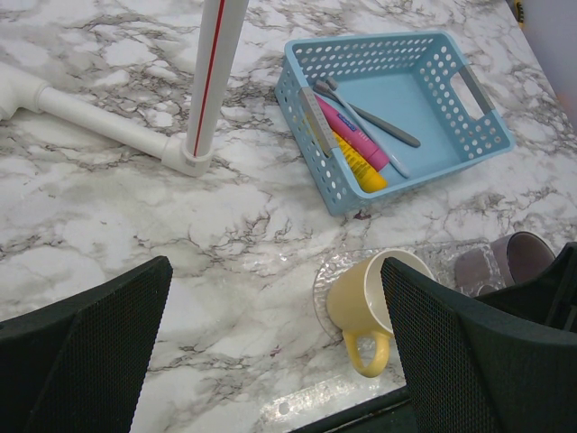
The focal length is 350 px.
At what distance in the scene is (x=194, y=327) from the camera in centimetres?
34.8

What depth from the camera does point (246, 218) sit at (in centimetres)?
40.6

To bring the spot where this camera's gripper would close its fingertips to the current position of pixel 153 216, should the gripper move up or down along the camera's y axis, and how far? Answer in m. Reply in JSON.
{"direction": "up", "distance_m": 0.023}

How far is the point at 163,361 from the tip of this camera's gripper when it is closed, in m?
0.24

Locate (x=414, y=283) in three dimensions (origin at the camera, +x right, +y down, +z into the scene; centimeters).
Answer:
(4.0, 2.0, 11.4)

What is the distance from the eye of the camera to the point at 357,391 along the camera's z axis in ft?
1.26

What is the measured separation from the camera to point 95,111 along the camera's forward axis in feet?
1.17

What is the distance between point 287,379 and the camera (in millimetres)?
362

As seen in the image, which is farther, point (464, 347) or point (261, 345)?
point (261, 345)

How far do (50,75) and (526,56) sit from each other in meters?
0.89

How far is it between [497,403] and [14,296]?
14.57 inches

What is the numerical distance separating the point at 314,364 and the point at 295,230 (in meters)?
0.15

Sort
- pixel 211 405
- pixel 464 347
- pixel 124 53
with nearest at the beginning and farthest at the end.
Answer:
pixel 464 347, pixel 211 405, pixel 124 53

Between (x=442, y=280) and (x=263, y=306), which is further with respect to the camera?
(x=442, y=280)

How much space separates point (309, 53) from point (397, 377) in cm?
40.4

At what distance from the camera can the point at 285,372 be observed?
364 millimetres

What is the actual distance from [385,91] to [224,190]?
318 mm

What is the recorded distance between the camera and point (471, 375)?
77mm

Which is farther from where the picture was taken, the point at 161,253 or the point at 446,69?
the point at 446,69

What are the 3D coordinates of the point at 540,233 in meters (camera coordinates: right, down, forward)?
(0.414, 0.021, 0.581)

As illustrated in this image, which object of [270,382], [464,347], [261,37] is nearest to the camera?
[464,347]

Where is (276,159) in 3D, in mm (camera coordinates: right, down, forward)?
(-19, -78, 448)

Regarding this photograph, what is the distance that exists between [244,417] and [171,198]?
9.19 inches

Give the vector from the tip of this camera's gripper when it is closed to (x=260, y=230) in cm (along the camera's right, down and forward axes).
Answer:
(-2.9, -0.8, 25.8)

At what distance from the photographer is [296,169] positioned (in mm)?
453

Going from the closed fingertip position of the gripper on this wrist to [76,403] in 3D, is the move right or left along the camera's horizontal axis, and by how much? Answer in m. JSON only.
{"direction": "left", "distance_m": 0.047}

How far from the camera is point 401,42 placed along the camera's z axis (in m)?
0.51
